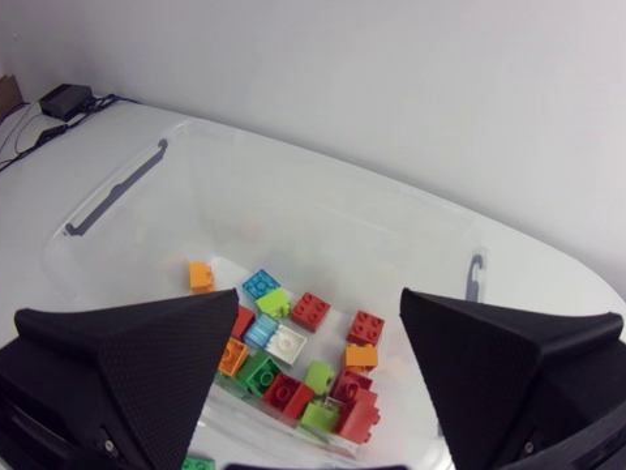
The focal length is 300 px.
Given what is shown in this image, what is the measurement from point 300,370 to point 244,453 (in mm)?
108

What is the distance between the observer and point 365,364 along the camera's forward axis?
0.851ft

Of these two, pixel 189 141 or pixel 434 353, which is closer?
pixel 434 353

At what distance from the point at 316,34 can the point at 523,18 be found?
11.81 inches

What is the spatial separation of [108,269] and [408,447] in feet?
1.079

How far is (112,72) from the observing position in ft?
1.911

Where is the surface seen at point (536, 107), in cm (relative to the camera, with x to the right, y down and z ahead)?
(31.3, -17.5, 30.0)

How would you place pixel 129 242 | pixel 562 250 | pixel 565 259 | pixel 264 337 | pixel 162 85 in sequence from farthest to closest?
pixel 162 85 → pixel 562 250 → pixel 565 259 → pixel 264 337 → pixel 129 242

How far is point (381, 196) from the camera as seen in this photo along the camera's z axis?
213 mm

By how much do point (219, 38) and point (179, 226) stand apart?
0.368m

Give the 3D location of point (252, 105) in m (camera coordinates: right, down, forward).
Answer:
(-0.116, -0.242, 0.512)

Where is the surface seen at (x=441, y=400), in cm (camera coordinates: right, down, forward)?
(3.9, 5.1, 7.5)

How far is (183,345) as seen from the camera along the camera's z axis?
69 millimetres

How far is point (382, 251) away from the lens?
0.803 feet

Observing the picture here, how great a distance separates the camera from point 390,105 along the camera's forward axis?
409 millimetres

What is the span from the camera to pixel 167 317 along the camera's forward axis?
63 millimetres

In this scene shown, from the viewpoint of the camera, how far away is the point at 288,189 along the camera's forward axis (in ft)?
0.802

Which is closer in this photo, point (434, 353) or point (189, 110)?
point (434, 353)

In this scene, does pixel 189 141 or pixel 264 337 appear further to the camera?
pixel 264 337

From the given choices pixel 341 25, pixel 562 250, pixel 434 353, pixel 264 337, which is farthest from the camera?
pixel 562 250

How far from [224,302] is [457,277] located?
168 mm

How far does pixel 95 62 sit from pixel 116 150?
0.405 meters

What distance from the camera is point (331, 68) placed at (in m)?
0.403
